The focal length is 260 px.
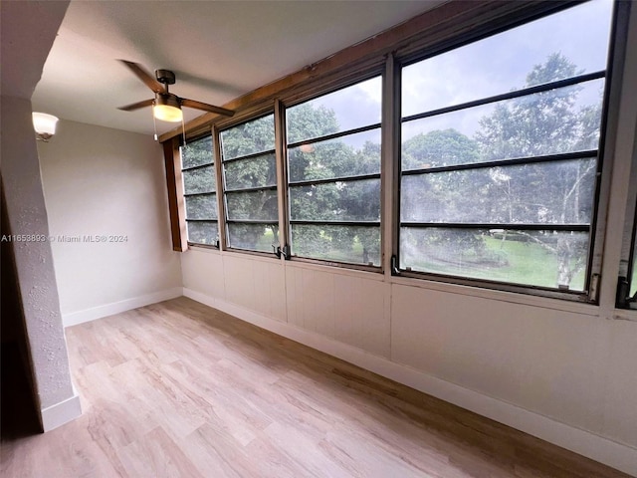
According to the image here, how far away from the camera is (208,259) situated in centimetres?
370

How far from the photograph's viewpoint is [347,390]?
1.94 meters

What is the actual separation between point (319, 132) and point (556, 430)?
8.49ft

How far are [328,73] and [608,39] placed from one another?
1633mm

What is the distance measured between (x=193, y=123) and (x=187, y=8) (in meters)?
2.13

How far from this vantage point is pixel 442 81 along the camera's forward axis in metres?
1.73

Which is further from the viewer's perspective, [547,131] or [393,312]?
[393,312]

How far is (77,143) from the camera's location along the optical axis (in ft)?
10.7

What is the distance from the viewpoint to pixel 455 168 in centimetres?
171

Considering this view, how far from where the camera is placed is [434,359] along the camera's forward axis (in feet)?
6.08

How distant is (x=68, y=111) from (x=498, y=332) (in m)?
4.55

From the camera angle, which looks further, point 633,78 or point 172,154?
point 172,154

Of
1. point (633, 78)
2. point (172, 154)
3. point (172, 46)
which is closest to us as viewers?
point (633, 78)

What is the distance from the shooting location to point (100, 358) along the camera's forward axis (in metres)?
2.46

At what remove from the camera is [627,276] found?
1266 mm

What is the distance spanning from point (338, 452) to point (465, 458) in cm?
67

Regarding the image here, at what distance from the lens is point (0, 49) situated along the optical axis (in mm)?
1137

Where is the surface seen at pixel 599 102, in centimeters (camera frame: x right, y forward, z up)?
(139, 129, 68)

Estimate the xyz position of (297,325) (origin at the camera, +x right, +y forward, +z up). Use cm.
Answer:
(-22, 267, -88)

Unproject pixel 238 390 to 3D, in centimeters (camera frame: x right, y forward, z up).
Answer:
(-60, 197, -114)

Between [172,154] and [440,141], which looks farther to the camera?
[172,154]

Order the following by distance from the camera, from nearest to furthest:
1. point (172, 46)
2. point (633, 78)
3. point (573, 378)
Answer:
1. point (633, 78)
2. point (573, 378)
3. point (172, 46)

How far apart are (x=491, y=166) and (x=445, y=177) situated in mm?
261
